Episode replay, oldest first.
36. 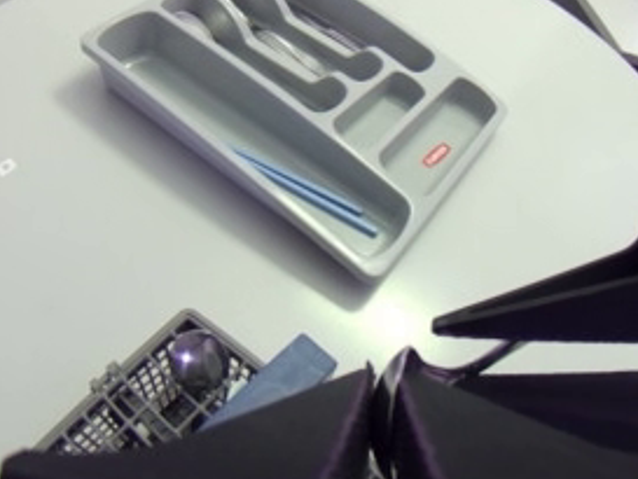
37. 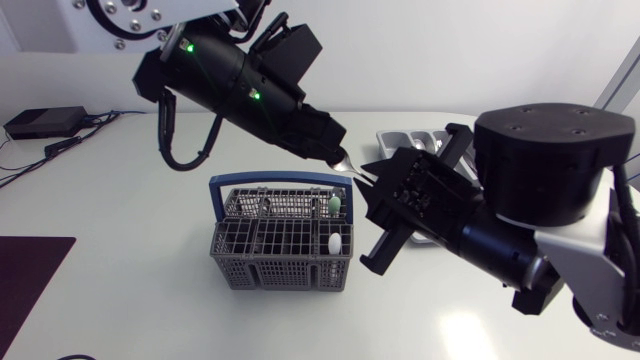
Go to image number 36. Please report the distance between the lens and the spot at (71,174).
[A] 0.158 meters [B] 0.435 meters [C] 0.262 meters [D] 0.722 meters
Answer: [B] 0.435 meters
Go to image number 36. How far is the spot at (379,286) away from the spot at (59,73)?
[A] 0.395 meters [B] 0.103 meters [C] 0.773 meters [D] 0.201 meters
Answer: [A] 0.395 meters
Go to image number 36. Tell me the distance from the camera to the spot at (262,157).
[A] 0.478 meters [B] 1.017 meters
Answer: [A] 0.478 meters
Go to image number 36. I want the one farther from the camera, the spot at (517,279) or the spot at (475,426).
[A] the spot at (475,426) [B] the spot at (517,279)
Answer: [B] the spot at (517,279)
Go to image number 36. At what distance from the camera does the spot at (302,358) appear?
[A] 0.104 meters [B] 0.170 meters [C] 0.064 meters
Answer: [B] 0.170 meters
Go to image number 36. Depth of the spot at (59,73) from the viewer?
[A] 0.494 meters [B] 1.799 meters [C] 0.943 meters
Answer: [A] 0.494 meters
